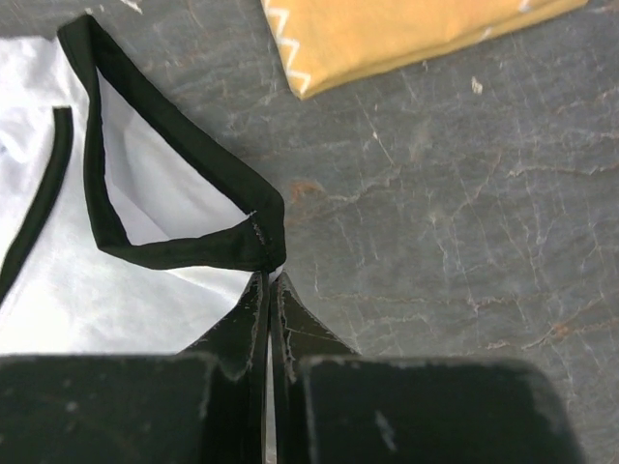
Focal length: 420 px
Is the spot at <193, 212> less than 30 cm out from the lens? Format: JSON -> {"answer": true}
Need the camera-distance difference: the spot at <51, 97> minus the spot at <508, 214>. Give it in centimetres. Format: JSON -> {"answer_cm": -5.5}
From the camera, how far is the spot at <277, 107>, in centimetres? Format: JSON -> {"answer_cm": 23.7}
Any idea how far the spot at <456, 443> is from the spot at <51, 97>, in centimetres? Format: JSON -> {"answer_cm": 24.4}
